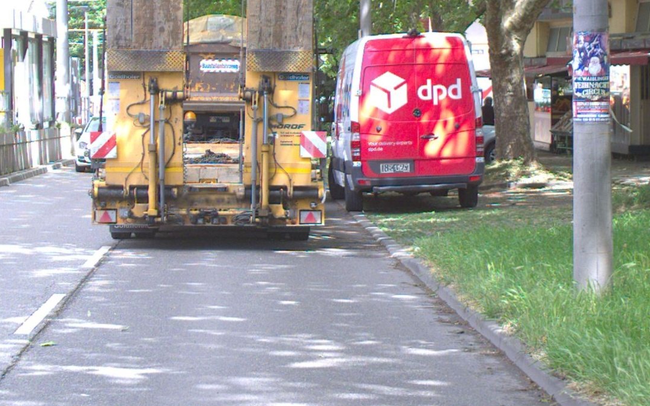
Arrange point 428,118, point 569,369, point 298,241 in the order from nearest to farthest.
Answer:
1. point 569,369
2. point 298,241
3. point 428,118

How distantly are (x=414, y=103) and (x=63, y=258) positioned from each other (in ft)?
31.2

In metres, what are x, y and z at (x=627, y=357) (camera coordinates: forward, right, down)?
(10.18, 1.48, 0.75)

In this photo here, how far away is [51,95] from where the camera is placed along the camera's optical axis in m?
51.1

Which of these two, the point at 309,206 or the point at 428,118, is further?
the point at 428,118

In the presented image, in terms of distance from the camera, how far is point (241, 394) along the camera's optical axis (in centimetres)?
1123

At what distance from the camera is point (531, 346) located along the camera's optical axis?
484 inches

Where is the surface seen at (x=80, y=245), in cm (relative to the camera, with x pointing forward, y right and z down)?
(2300, -274, 47)

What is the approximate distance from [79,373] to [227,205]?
10.1 meters

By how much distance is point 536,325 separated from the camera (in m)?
13.0

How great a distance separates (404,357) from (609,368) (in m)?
3.12

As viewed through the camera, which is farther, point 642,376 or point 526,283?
point 526,283

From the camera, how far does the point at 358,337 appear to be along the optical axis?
14.2 meters

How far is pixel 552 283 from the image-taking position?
47.6 feet

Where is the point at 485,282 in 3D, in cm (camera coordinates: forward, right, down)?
(1570, 121, 60)

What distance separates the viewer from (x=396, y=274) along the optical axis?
1973 cm

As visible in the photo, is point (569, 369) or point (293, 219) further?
point (293, 219)

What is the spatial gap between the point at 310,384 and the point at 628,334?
1.85 meters

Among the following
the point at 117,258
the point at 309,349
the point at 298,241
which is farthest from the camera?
the point at 298,241

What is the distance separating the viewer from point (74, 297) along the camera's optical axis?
1685 centimetres

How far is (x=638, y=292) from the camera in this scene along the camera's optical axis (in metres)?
13.8

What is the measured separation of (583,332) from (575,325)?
259mm

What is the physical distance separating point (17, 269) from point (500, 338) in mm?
6770
